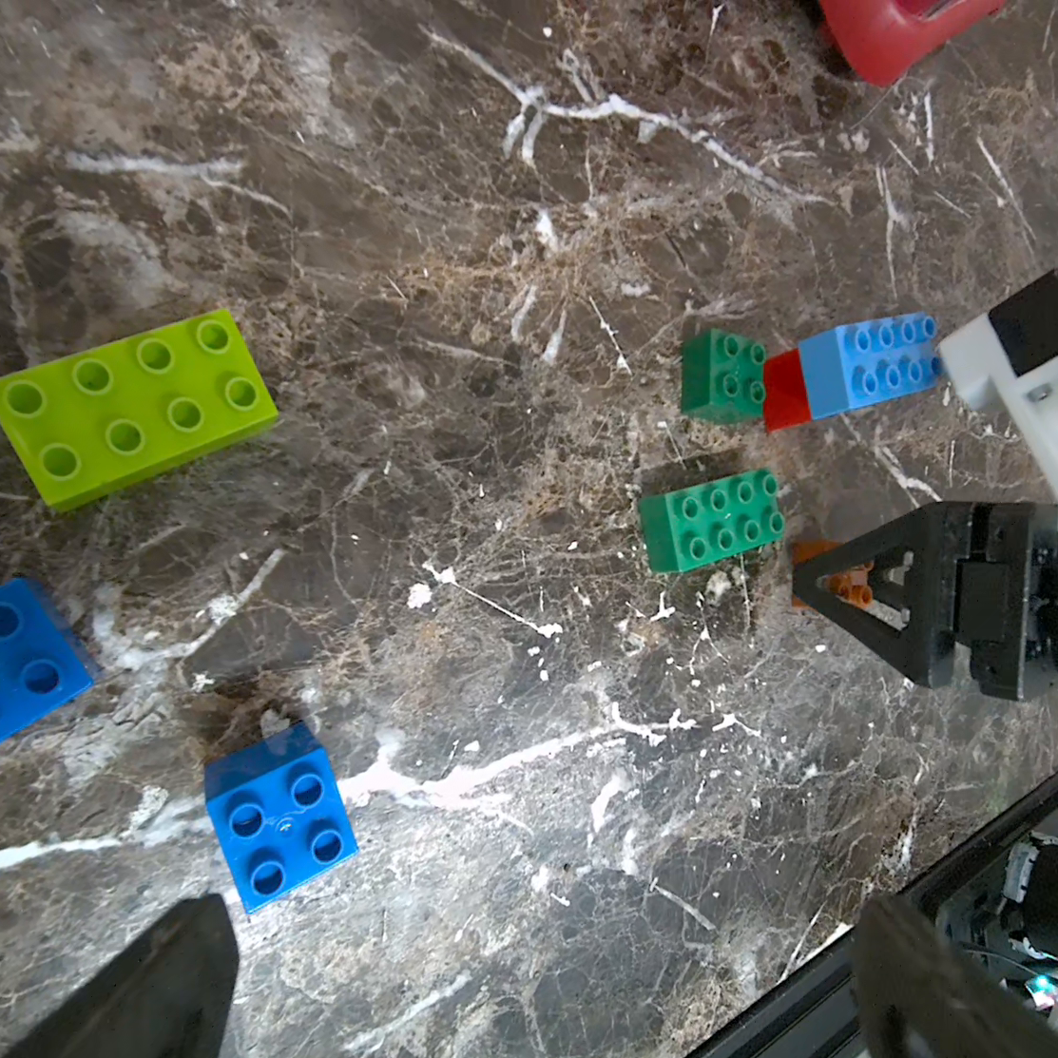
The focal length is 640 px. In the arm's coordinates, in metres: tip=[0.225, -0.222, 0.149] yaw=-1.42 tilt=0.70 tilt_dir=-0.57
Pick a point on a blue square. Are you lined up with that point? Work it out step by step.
Blue square: pixel (279, 814)
Spot straight below the gripper: (335, 745)
Gap right in the image ≈ -0.022 m
Gap up in the image ≈ -0.008 m
Image right, in the arm's axes = (cos(yaw), sin(yaw)) = (cos(-1.42), sin(-1.42)) = (0.150, -0.989)
Image up, in the arm's axes = (-sin(yaw), cos(yaw)) = (0.989, 0.150)
Move = gap right × image right + gap up × image up = -0.022 × (0.150, -0.989) + (-0.008) × (0.989, 0.150) = (-0.011, 0.021) m
New position = tip + move = (0.225, -0.222) + (-0.011, 0.021) = (0.214, -0.201) m
Distance to move = √((-0.011)² + 0.021²) = 0.024 m
Lined up (within 0.02 m)? 0.024 ≥ 0.02, so no
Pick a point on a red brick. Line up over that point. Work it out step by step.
Red brick: pixel (785, 391)
Spot straight below the gripper: (335, 745)
Gap right in the image ≈ 0.198 m
Gap up in the image ≈ 0.136 m
Image right, in the arm's axes = (cos(yaw), sin(yaw)) = (cos(-1.42), sin(-1.42)) = (0.150, -0.989)
Image up, in the arm's axes = (-sin(yaw), cos(yaw)) = (0.989, 0.150)
Move = gap right × image right + gap up × image up = 0.198 × (0.150, -0.989) + 0.136 × (0.989, 0.150) = (0.164, -0.175) m
New position = tip + move = (0.225, -0.222) + (0.164, -0.175) = (0.389, -0.397) m
Distance to move = √(0.164² + (-0.175)²) = 0.240 m
Lined up to begin with (within 0.02 m)? 0.240 ≥ 0.02, so no
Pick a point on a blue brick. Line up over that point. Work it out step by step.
Blue brick: pixel (866, 360)
Spot straight below the gripper: (335, 745)
Gap right in the image ≈ 0.201 m
Gap up in the image ≈ 0.138 m
Image right, in the arm's axes = (cos(yaw), sin(yaw)) = (cos(-1.42), sin(-1.42)) = (0.150, -0.989)
Image up, in the arm's axes = (-sin(yaw), cos(yaw)) = (0.989, 0.150)
Move = gap right × image right + gap up × image up = 0.201 × (0.150, -0.989) + 0.138 × (0.989, 0.150) = (0.167, -0.178) m
New position = tip + move = (0.225, -0.222) + (0.167, -0.178) = (0.392, -0.400) m
Distance to move = √(0.167² + (-0.178)²) = 0.244 m
Lined up to begin with (within 0.02 m)? 0.244 ≥ 0.02, so no
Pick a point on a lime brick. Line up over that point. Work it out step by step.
Lime brick: pixel (132, 405)
Spot straight below the gripper: (335, 745)
Gap right in the image ≈ -0.059 m
Gap up in the image ≈ 0.097 m
Image right, in the arm's axes = (cos(yaw), sin(yaw)) = (cos(-1.42), sin(-1.42)) = (0.150, -0.989)
Image up, in the arm's axes = (-sin(yaw), cos(yaw)) = (0.989, 0.150)
Move = gap right × image right + gap up × image up = -0.059 × (0.150, -0.989) + 0.097 × (0.989, 0.150) = (0.087, 0.073) m
New position = tip + move = (0.225, -0.222) + (0.087, 0.073) = (0.312, -0.149) m
Distance to move = √(0.087² + 0.073²) = 0.114 m
Lined up to begin with (within 0.02 m)? 0.114 ≥ 0.02, so no
